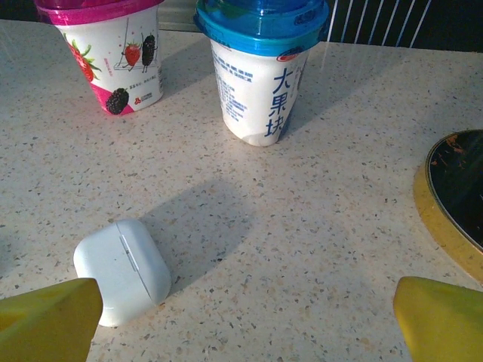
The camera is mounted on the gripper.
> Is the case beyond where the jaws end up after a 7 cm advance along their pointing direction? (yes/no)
No
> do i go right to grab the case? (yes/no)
No
